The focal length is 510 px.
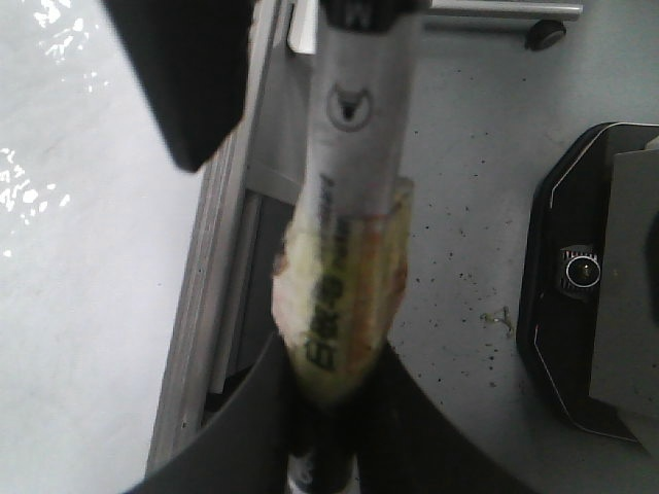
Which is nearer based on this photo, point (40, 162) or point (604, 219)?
point (40, 162)

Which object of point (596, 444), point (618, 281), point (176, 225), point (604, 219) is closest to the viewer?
point (176, 225)

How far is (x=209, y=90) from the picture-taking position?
8.7cm

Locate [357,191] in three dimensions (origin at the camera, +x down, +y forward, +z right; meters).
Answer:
(-0.005, 0.078, 0.004)

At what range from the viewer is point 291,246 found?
88mm

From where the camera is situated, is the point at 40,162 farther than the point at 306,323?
Yes

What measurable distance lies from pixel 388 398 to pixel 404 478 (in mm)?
21

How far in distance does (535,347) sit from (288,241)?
0.872 m

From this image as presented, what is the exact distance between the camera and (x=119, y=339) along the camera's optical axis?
0.213 meters

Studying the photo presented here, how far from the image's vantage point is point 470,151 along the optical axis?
101.5cm

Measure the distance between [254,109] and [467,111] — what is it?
86.3 centimetres

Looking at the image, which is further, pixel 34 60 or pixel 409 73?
pixel 34 60

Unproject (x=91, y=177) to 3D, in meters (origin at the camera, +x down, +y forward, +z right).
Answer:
(-0.020, 0.204, -0.095)

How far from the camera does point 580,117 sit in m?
0.978

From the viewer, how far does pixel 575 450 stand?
92.5cm

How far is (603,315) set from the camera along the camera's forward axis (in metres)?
0.752

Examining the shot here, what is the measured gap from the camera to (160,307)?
22.3 centimetres

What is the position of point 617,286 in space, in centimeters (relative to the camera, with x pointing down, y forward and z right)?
(8.6, 73.2, 41.0)

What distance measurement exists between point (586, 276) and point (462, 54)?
1.691 feet

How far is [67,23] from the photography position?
196mm

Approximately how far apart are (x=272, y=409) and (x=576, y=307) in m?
0.839

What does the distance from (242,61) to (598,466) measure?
1062 mm

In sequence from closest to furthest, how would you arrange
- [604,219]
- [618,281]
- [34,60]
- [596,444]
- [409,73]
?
[409,73] → [34,60] → [618,281] → [604,219] → [596,444]
